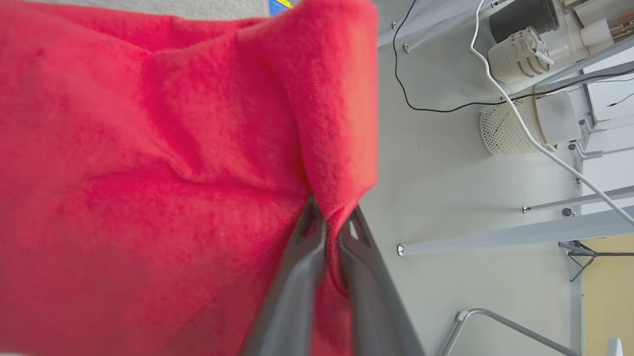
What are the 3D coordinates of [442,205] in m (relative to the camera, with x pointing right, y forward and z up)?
(0.534, 1.197, -0.117)

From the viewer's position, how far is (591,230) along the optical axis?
0.517 m

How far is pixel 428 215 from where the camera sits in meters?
1.128

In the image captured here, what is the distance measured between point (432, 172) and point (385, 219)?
0.362 meters

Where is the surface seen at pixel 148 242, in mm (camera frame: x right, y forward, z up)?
(-57, 96, -22)

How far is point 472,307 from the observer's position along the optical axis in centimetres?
117.4

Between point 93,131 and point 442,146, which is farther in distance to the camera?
point 442,146

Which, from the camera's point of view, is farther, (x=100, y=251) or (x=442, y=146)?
(x=442, y=146)

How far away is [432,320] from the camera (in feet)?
3.400

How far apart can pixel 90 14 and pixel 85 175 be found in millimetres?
68

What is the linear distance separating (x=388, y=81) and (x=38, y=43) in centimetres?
115.6

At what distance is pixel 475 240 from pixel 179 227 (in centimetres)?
80.8

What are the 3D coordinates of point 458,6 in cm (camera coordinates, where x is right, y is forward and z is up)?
(36.5, 70.7, 44.3)

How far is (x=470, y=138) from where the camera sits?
142.5cm

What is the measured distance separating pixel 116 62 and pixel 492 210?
65.14 inches

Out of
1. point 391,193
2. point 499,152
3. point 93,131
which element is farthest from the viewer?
point 499,152

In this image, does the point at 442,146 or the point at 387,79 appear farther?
the point at 442,146

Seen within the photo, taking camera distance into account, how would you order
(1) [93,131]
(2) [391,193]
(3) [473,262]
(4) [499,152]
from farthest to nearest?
(4) [499,152]
(3) [473,262]
(2) [391,193]
(1) [93,131]

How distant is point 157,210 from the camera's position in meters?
0.095

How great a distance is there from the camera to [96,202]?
3.71 inches

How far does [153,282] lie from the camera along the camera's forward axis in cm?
9.8

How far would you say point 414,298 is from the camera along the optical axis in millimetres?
1002

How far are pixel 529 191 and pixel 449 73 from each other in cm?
94.6
